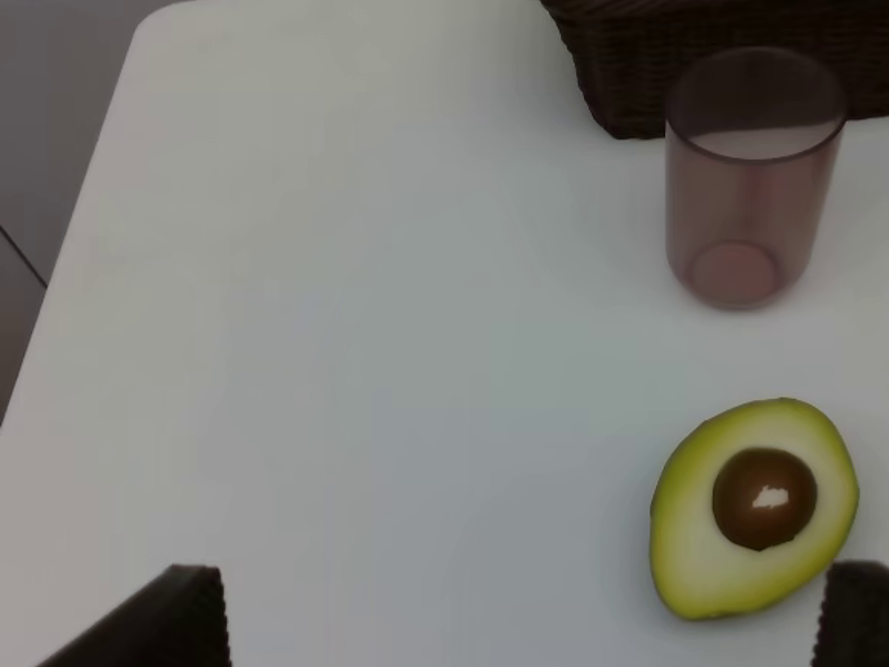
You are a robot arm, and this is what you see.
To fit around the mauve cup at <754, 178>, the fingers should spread fifty-seven millimetres.
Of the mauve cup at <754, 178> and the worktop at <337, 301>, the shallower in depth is the mauve cup.
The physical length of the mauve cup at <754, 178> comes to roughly one hundred one millimetres.
